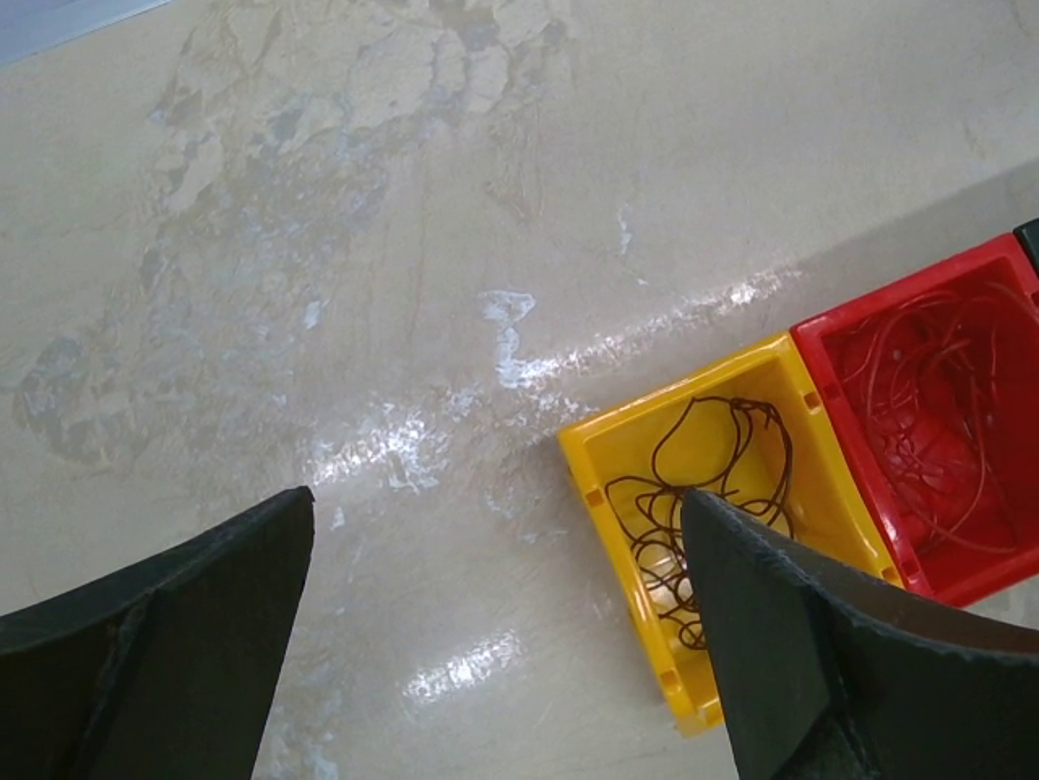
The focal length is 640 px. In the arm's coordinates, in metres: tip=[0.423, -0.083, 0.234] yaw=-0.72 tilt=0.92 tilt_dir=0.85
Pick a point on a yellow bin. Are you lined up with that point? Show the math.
Yellow bin: at (763, 369)
Where the gripper would land if it went straight down: (510, 466)
Gap right in the image: about 0.124 m
Gap up in the image: about 0.049 m
Image right, in the arm's axes = (cos(yaw), sin(yaw)) = (cos(-0.72), sin(-0.72)) = (0.752, -0.659)
Image up, in the arm's axes = (-sin(yaw), cos(yaw)) = (0.659, 0.752)
Move = gap right * image right + gap up * image up = 0.124 * (0.752, -0.659) + 0.049 * (0.659, 0.752) = (0.126, -0.045) m
New position = tip + move = (0.423, -0.083) + (0.126, -0.045) = (0.549, -0.128) m
Length of the move = sqrt(0.126^2 + (-0.045)^2) = 0.134 m
Lined up (within 0.02 m)? 0.134 >= 0.02, so no
